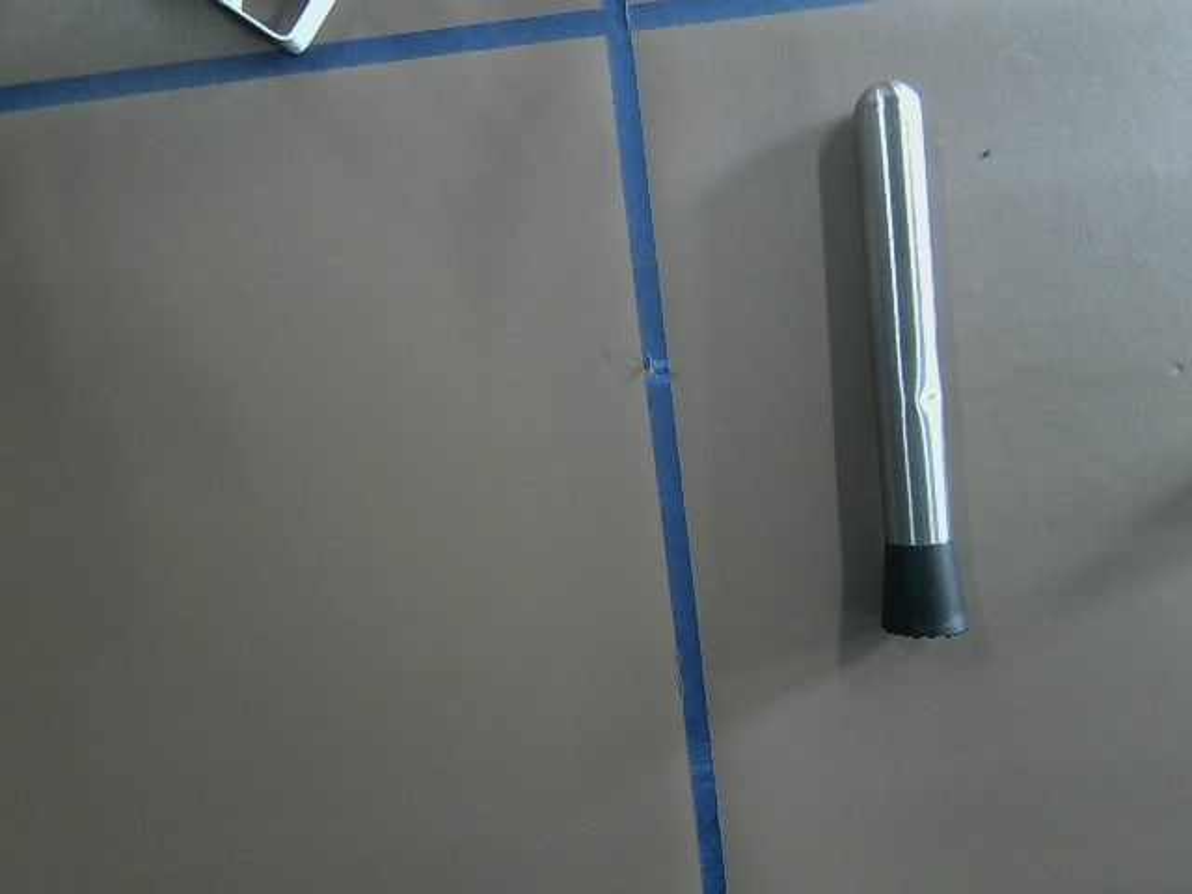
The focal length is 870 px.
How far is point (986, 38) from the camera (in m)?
0.333
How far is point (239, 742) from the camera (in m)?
0.357
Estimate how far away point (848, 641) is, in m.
0.353
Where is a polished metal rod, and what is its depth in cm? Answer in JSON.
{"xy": [924, 600], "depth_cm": 32.8}
